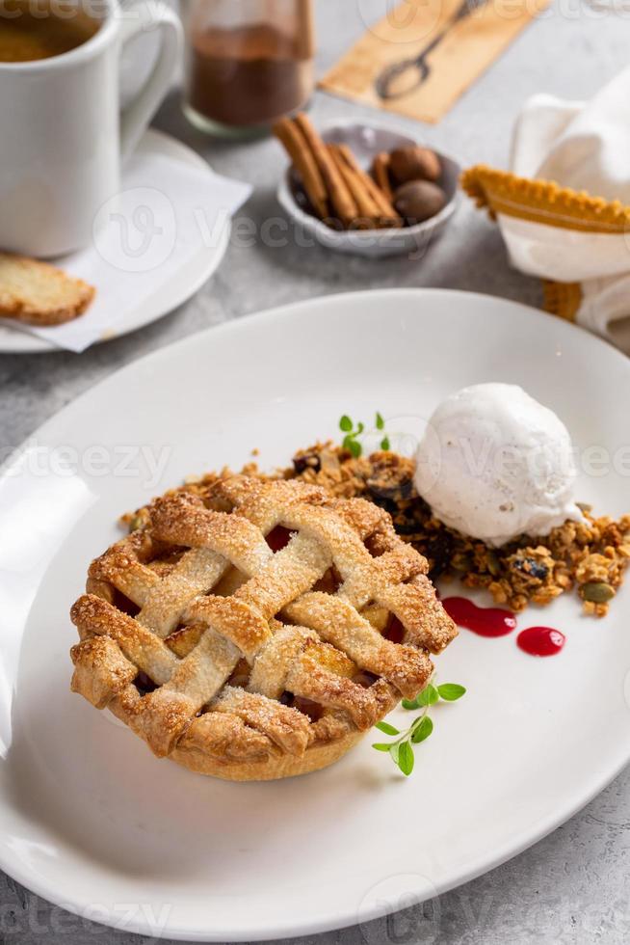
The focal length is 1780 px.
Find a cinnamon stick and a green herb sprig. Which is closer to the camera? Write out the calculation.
Cinnamon stick: pixel (328, 173), depth ≈ 77.5 cm
Green herb sprig: pixel (417, 724), depth ≈ 58.1 cm
Comparison: 58.1 < 77.5
Closer: green herb sprig
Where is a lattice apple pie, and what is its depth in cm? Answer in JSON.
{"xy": [256, 629], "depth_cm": 55.5}
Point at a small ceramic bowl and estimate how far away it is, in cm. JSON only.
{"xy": [370, 237], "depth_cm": 75.7}
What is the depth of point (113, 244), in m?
0.761
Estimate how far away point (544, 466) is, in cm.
63.2
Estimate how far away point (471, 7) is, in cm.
91.2
